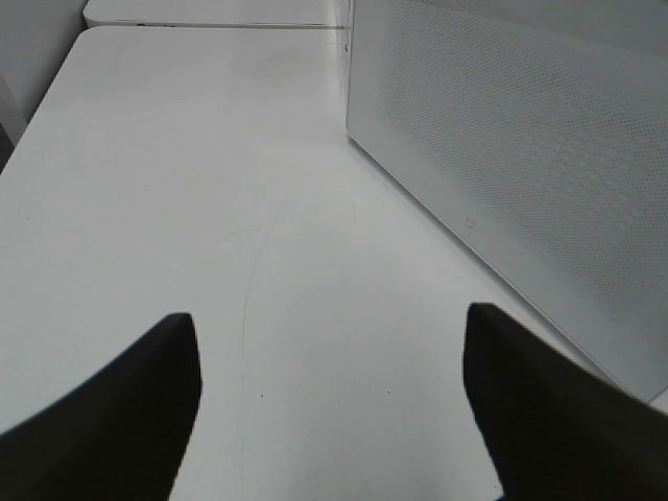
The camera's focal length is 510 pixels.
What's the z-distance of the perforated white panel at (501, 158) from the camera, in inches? approx. 14.5 in
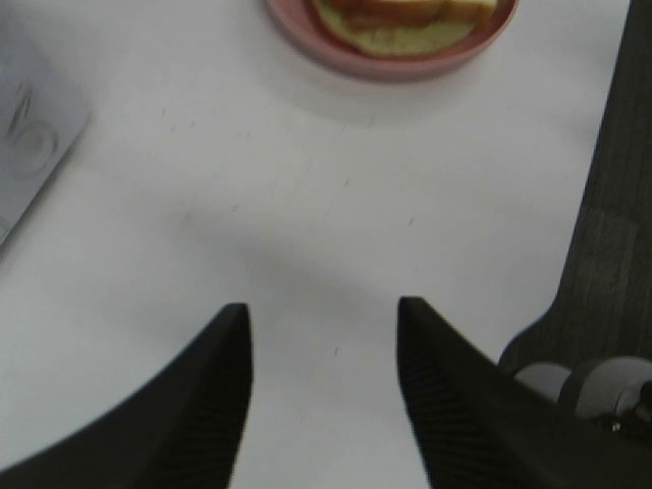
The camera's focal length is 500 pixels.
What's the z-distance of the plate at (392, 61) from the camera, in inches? approx. 14.5 in
